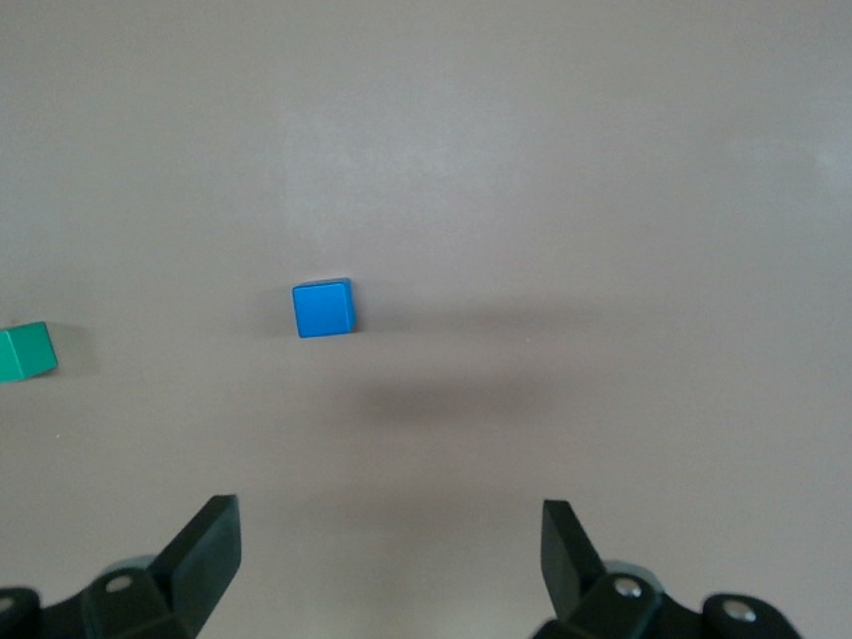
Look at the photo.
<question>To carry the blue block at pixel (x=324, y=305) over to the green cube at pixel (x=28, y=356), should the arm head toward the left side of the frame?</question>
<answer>yes</answer>
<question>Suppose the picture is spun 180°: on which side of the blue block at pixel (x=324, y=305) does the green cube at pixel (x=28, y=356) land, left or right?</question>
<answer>right</answer>
